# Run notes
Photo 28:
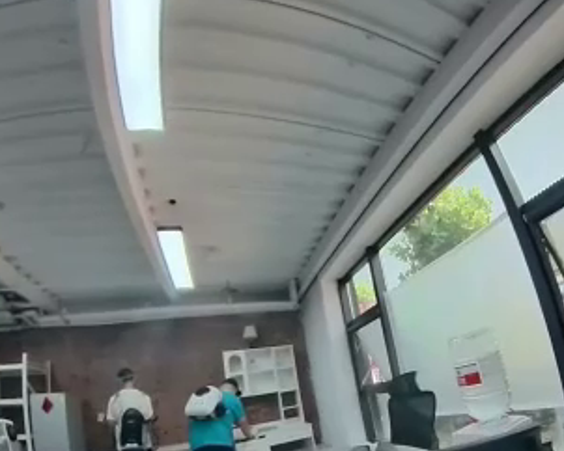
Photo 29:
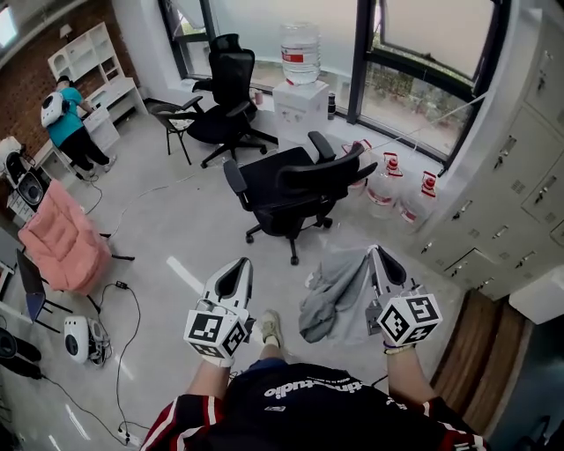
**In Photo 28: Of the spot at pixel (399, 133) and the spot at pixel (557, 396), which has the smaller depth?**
the spot at pixel (557, 396)

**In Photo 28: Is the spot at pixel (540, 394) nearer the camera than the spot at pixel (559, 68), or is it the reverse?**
the spot at pixel (540, 394)

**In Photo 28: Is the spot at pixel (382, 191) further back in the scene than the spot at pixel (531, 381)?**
yes

